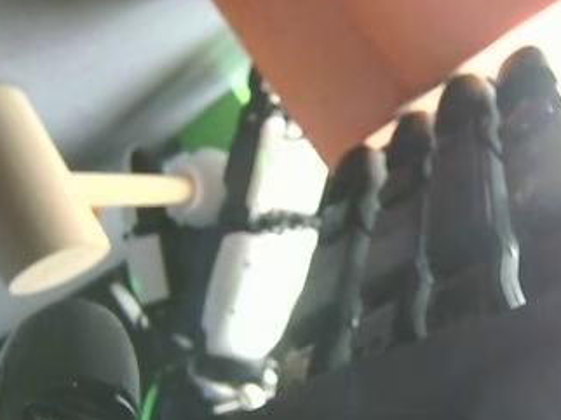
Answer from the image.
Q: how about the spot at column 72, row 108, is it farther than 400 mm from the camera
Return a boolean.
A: False
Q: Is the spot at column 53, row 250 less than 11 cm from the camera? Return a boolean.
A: False
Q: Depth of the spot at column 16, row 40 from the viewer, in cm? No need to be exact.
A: 23 cm.
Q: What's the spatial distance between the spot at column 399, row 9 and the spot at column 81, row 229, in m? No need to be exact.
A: 0.14 m.
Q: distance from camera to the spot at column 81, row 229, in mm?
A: 226 mm.
